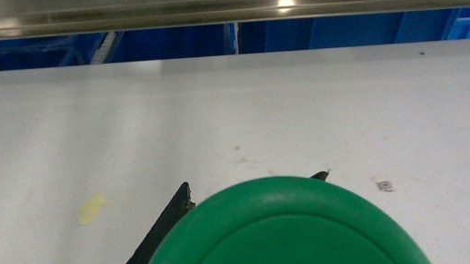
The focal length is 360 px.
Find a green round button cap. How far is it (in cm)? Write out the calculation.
Pixel: (275, 249)
Edge pixels: (157, 249), (419, 249)
Apparent span = 419 − 157 = 262 px
Actual span ≈ 5.4 cm
Distance = focal length × actual span ÷ apparent span = 360 × 5.4 ÷ 262 = 7.4 cm
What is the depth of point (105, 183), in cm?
40.1
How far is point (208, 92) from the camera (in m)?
0.487
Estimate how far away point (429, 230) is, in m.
0.337
